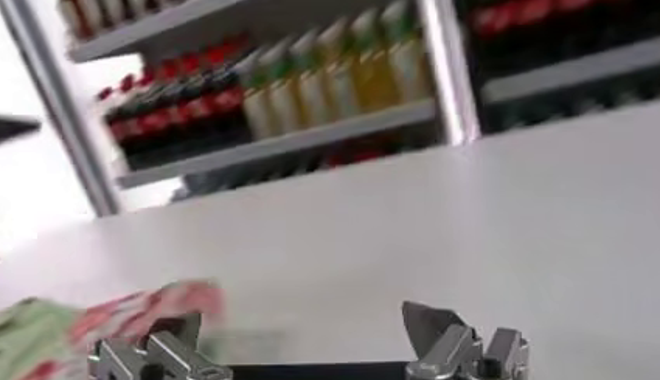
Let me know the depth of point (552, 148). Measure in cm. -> 51.3
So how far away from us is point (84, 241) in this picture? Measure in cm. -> 71.4
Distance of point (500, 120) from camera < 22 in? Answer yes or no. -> no
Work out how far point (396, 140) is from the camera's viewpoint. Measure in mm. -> 1351
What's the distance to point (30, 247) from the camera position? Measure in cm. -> 77.7
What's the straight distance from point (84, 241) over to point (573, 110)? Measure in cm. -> 103.6
